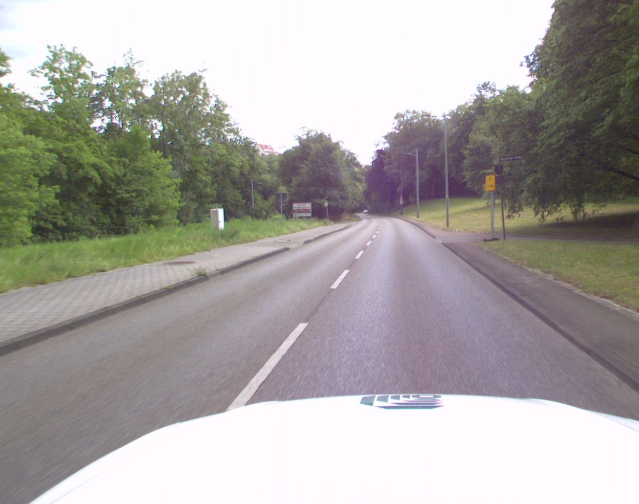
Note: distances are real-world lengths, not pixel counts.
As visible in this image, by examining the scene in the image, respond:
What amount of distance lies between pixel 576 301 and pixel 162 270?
10.7m

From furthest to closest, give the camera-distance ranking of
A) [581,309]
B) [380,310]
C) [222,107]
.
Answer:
[222,107], [380,310], [581,309]

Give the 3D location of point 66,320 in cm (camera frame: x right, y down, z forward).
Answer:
(-357, 93, 799)

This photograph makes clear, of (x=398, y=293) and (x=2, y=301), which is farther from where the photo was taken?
(x=2, y=301)

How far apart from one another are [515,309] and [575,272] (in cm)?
278

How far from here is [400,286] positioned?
32.6 feet

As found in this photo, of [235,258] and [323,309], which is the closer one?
[323,309]

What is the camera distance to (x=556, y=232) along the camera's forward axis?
71.6ft

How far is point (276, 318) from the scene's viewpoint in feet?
25.0

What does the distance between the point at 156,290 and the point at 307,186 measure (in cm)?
6816

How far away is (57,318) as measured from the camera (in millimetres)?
8083

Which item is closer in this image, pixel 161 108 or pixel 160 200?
pixel 160 200

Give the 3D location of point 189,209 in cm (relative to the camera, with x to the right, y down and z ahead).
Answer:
(-1380, -487, 5758)

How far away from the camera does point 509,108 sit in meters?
22.1

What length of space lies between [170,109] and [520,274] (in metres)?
62.4

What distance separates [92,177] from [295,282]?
3086 centimetres

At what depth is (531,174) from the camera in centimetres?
2667

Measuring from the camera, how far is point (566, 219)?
27110 millimetres

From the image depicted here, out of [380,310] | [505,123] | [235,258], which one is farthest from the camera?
[505,123]

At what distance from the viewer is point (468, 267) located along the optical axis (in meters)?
12.5

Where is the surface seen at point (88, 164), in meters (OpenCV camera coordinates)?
(-16.11, -6.39, 38.27)

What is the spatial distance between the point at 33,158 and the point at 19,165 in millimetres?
844

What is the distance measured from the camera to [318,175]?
72182 mm
